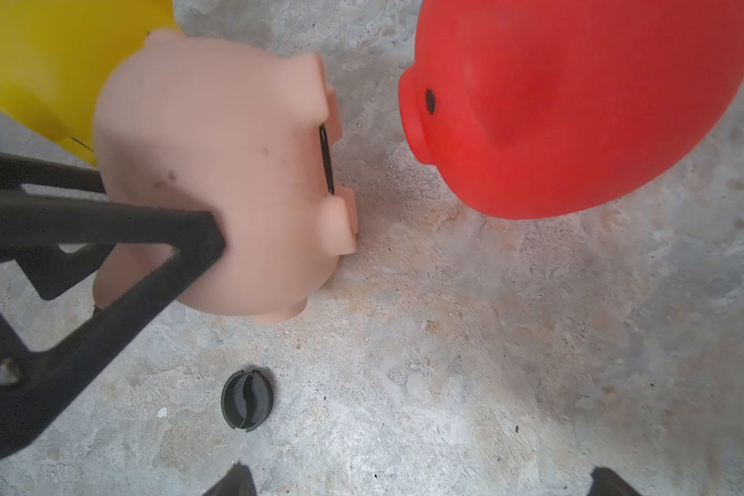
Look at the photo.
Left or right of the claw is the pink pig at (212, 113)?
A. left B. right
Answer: A
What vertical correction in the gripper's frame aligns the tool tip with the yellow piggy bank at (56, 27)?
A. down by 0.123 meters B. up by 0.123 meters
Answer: B
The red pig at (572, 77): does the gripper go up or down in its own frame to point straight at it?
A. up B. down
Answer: A
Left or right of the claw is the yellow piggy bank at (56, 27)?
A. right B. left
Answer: B
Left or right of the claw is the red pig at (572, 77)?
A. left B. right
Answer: B
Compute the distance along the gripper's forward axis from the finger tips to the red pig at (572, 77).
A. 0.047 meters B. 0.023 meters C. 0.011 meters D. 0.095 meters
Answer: A
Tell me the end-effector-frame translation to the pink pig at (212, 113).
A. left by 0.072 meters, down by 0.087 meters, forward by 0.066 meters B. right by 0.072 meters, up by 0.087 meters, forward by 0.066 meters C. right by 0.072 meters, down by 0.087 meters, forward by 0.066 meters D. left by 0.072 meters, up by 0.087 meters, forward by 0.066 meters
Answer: D
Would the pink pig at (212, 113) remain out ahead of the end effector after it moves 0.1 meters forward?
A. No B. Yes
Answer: A
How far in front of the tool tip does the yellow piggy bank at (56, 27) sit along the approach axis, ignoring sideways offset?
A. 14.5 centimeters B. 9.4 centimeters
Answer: A
